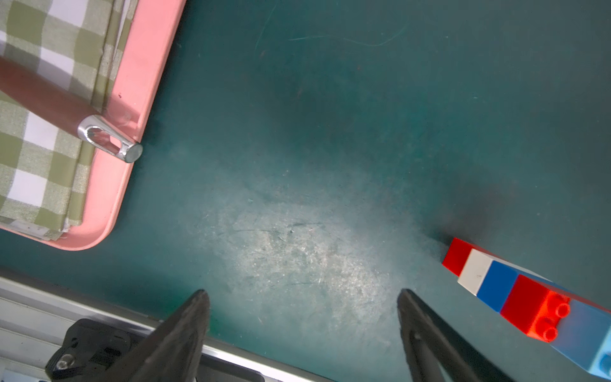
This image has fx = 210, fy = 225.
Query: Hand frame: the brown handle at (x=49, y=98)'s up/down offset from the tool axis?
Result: 7.1 cm up
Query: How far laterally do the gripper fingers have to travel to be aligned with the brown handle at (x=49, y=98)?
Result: 18.2 cm to the left
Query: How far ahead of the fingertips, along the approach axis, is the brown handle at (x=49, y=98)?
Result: 10.0 cm
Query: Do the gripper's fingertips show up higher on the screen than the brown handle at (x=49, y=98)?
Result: no
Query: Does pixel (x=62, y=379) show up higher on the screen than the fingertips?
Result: no
